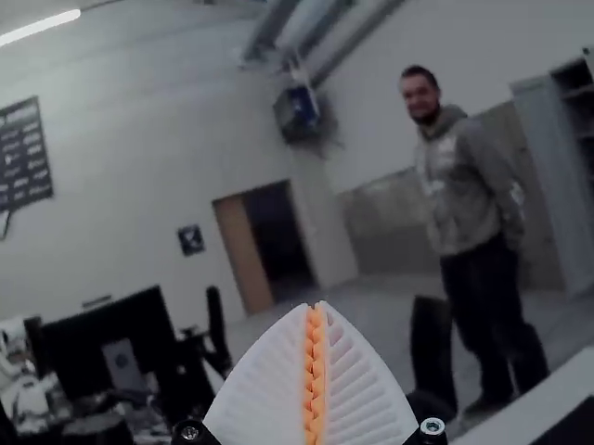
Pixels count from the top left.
Operator: For this photo, is the point at x=573, y=305 or the point at x=91, y=108 closer to the camera?
Robot: point at x=573, y=305
Operator: For this photo, is the point at x=530, y=120 or the point at x=67, y=257 closer to the camera?
Robot: point at x=530, y=120
Operator: How far from the camera would you say the point at x=194, y=250 is in m? A rough figure will do.
Robot: 6.0
Operator: If I'm looking through this camera, how far away is the point at x=123, y=287 in m? A rough figure will do.
Robot: 5.6
Operator: Please report the distance between the lens and the point at x=26, y=120. Measure in m. A rough figure will do.
Robot: 5.1
Operator: I'm wondering how far the point at x=26, y=120 is from the point at x=194, y=250. Measure in m. A rough figure will do.
Robot: 2.7
Operator: Please determine how far apart the point at x=91, y=108 and the point at x=67, y=257 are. Measure in m. A rough figure will do.
Robot: 1.8
Operator: How distant is the point at x=573, y=305 from the point at x=123, y=287 in m? A rough figure will do.
Robot: 4.7
